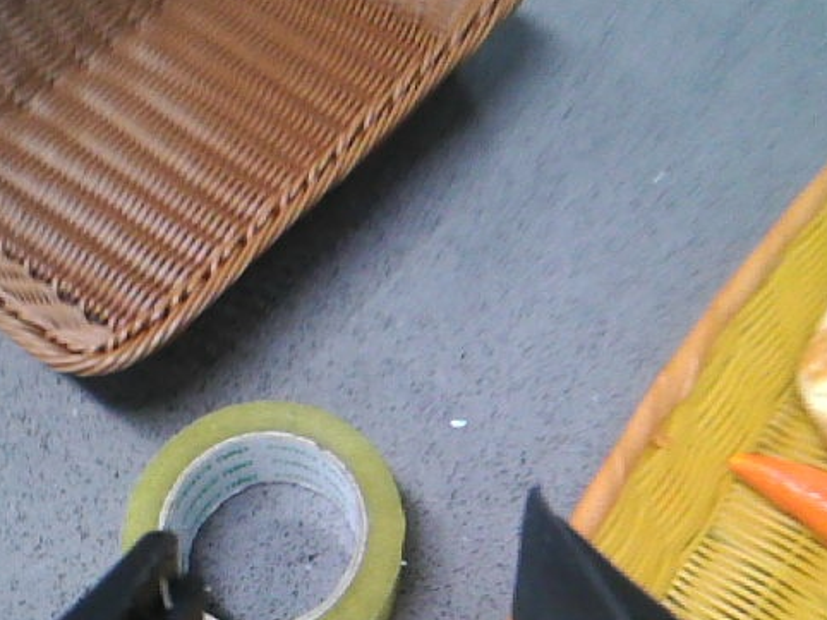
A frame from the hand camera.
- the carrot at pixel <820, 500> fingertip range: 29.5 centimetres
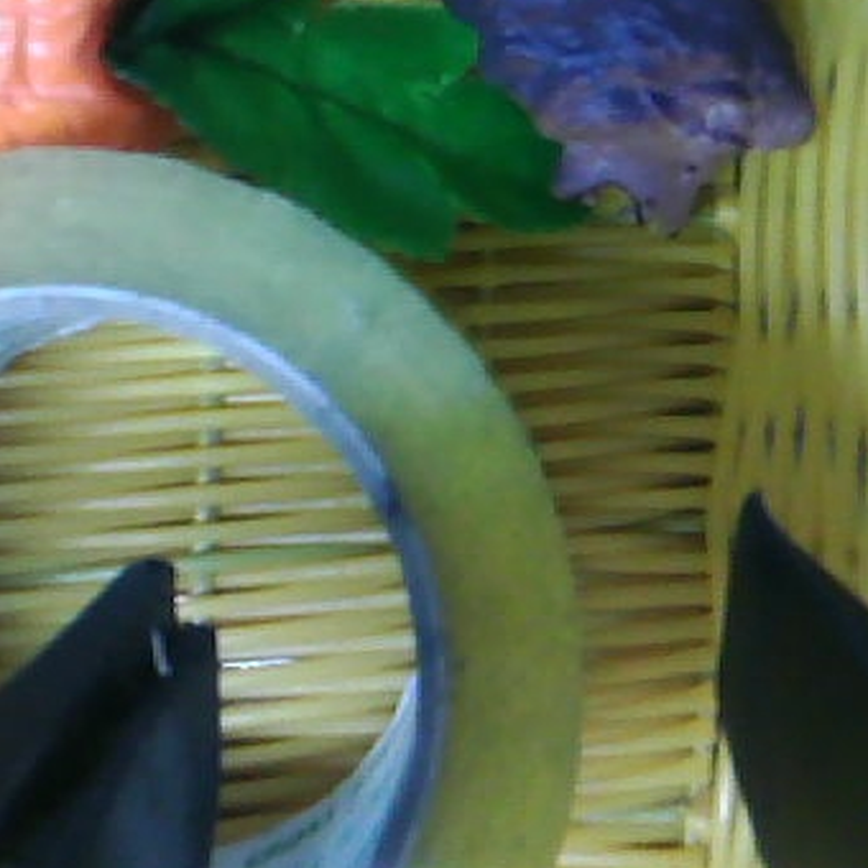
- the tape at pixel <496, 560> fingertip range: 1.6 centimetres
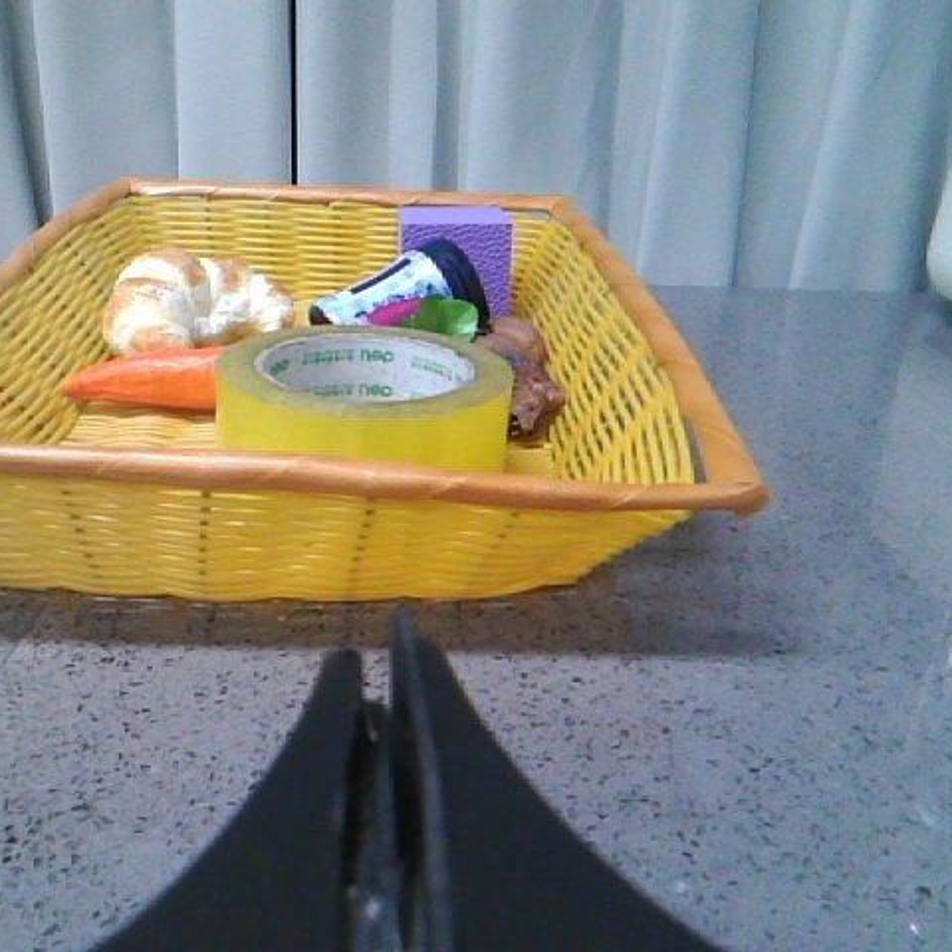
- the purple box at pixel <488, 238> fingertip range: 43.4 centimetres
